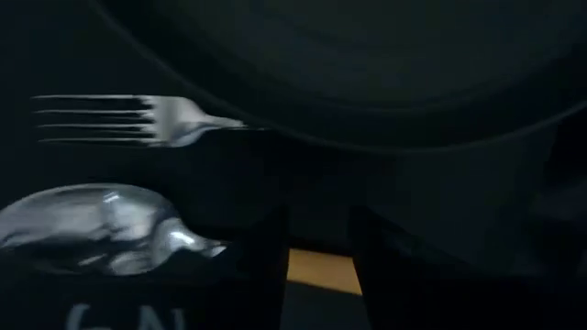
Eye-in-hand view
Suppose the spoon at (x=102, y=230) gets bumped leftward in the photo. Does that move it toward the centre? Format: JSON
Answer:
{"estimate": "no"}
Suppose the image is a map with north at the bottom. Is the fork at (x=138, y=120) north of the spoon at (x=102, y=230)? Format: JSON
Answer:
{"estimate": "no"}
